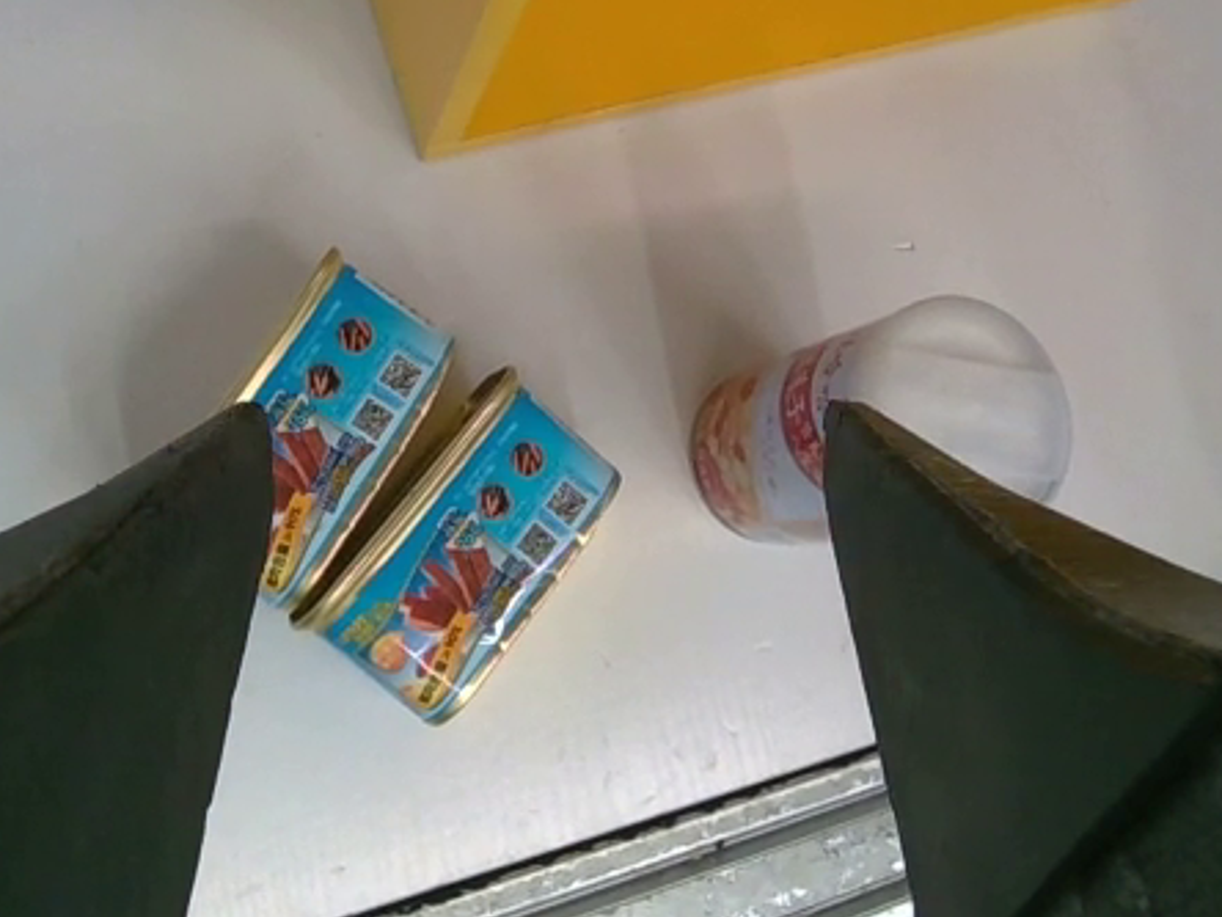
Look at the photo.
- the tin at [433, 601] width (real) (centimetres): 5
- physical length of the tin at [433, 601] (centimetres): 9
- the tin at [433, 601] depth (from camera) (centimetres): 30
